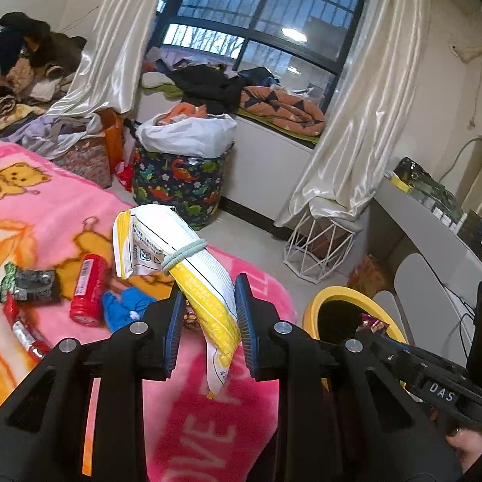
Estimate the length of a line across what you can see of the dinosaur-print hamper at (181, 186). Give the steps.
Real size ≈ 49.9 cm
Edges: (132, 183), (221, 190)
Apparent size = sqrt((221 - 132)^2 + (190 - 183)^2) = 89 px
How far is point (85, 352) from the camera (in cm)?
6.5
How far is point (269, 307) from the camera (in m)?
0.091
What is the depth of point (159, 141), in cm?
100.0
